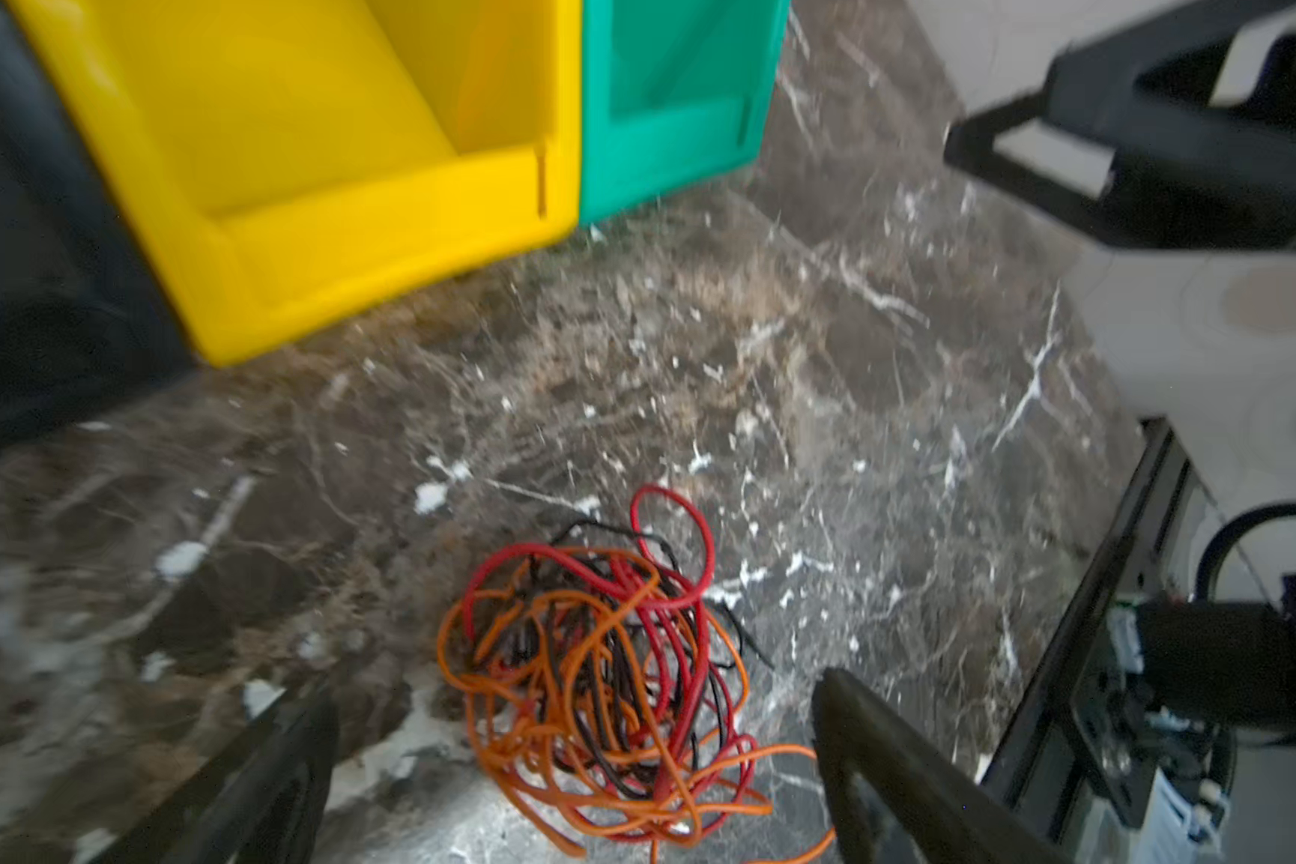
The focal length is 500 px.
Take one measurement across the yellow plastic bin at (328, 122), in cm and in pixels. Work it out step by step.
True size ≈ 11.9 cm
Opposite edges: (99, 164), (579, 164)
Size in pixels = 579 - 99 = 480 px
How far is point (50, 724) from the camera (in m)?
0.11
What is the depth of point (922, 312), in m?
0.34
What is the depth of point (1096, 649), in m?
0.29
